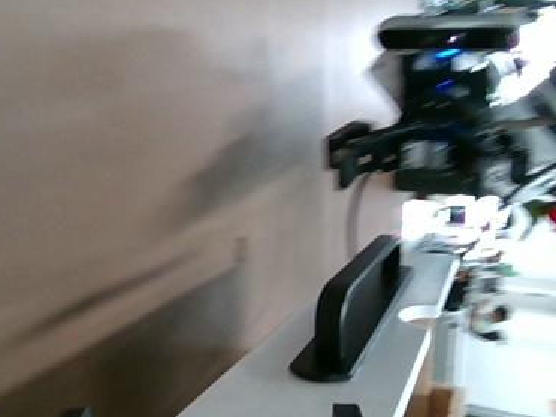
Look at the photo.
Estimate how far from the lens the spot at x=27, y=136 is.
Its depth is about 28.5 centimetres.
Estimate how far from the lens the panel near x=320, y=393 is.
Its depth is about 26.6 centimetres.
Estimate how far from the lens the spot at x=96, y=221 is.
Its depth is about 34.1 centimetres.
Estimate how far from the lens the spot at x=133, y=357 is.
Its depth is about 39.1 centimetres.
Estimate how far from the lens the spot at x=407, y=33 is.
Its depth is about 48.7 centimetres.
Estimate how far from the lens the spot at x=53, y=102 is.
Its depth is about 30.0 centimetres.
